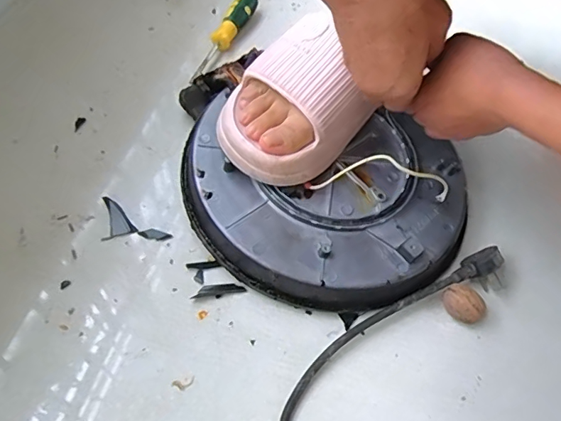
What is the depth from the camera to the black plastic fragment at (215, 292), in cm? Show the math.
Opposite edges: (192, 295), (246, 291)
True span across the line of sight ≈ 4.6 cm
Span in the image = √((246 − 192)² + (295 − 291)²) = 54 px
Focal length ≈ 460 px
Distance from the camera = focal length × true span ÷ span in the image = 460 × 4.6 ÷ 54 = 39.2 cm
